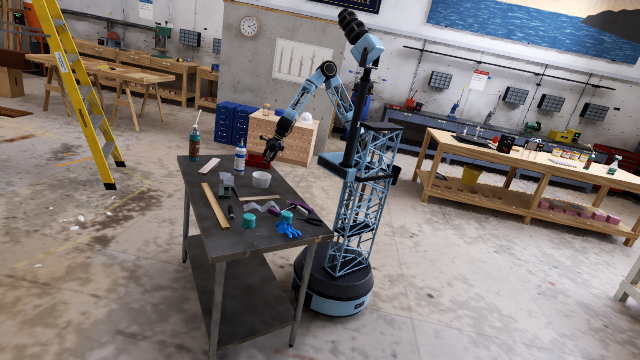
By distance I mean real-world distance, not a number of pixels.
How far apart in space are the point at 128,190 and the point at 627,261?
19.660ft

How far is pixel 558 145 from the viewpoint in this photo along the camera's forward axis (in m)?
6.65

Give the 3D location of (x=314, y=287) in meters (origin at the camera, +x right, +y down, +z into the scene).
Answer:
(-0.038, 0.733, 2.274)

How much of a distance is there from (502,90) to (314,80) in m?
6.46

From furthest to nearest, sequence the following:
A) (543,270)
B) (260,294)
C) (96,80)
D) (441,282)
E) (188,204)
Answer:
(96,80) → (543,270) → (441,282) → (188,204) → (260,294)

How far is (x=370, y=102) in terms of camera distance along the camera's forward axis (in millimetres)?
7422

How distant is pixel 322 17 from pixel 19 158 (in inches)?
219.98

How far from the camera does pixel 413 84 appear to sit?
282.50 inches

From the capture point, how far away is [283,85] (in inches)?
214.25

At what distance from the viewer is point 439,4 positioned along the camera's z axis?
6.58 meters

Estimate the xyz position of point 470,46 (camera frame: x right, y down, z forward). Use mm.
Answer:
(3059, -2714, 6777)

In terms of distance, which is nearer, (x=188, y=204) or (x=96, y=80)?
(x=188, y=204)

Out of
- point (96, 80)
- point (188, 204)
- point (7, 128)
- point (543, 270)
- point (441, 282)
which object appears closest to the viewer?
point (188, 204)

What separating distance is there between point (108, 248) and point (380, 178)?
7.051 feet

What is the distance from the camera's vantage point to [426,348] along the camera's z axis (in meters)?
2.27

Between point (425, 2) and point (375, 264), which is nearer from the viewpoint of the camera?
point (375, 264)

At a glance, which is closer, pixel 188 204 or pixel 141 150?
pixel 188 204

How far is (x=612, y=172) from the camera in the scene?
176.00 inches

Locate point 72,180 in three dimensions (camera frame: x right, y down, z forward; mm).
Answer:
(-2557, 5, 3444)

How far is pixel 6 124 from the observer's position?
14.697 ft

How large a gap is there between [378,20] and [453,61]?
1.78 meters

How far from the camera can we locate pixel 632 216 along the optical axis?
6.07 metres

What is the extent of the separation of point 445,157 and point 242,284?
19.180 ft
